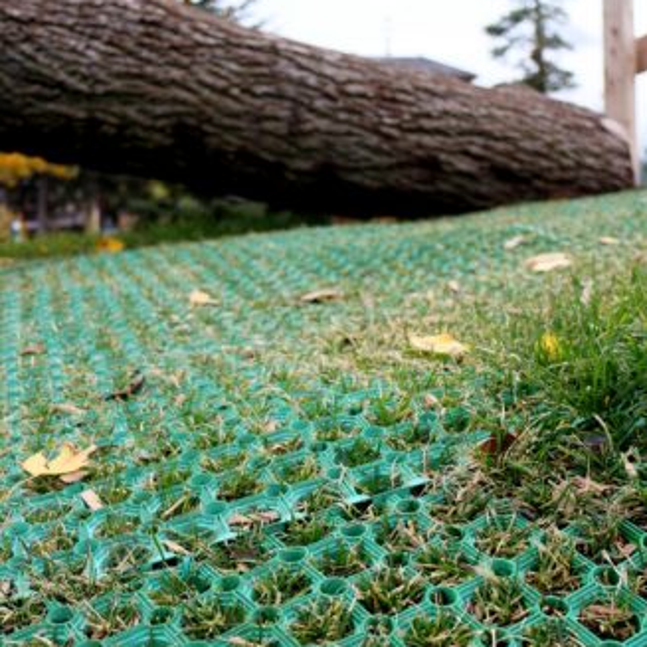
From the look of it, the yellow leaf at (58, 463) is 1.36 m from the camera.
The z-distance from the camera to the spot at pixel (446, 622) is 1.15 m.
The picture puts the spot at pixel (424, 454) at a depth of 1.30 m.
The distance between the lens and the spot at pixel (600, 644) is 1.14 m.
From where the picture was taken, the spot at pixel (632, 551) is about 1.20 m away.
The segment joining the yellow leaf at (58, 463) and the spot at pixel (632, 551) has a length of 0.58 m.
